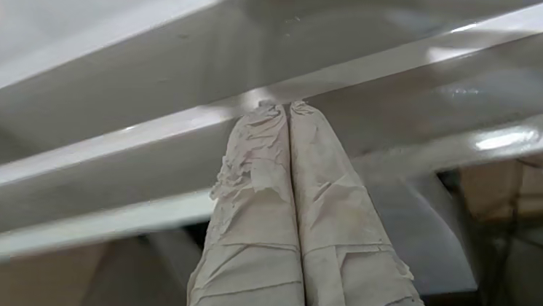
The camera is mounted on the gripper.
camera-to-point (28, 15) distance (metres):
0.407
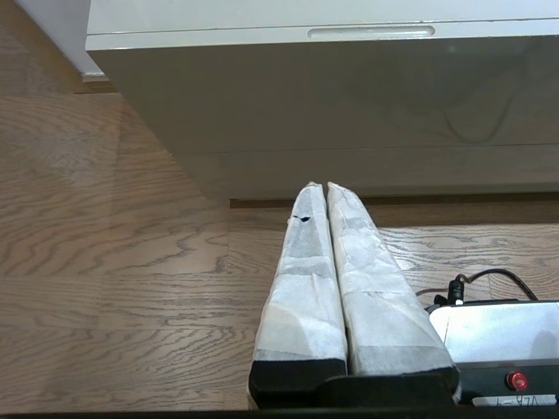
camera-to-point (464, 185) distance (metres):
0.778
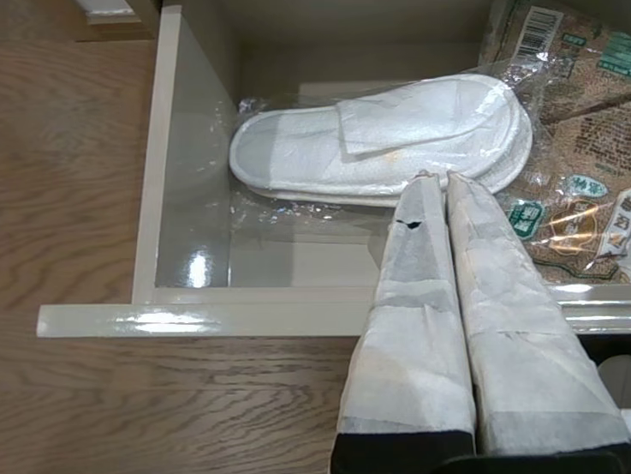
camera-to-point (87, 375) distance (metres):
0.960
